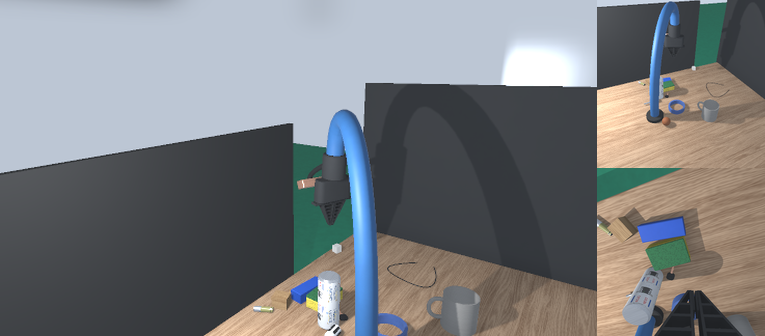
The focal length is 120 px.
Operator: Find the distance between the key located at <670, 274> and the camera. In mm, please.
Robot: 337 mm
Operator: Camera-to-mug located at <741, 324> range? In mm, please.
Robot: 357 mm
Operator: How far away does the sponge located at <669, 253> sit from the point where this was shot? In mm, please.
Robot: 277 mm
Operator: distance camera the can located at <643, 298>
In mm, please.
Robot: 229 mm
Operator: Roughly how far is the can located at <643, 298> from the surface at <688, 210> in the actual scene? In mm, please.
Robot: 204 mm
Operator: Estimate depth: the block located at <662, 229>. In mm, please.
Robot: 261 mm
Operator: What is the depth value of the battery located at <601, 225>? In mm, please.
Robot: 281 mm
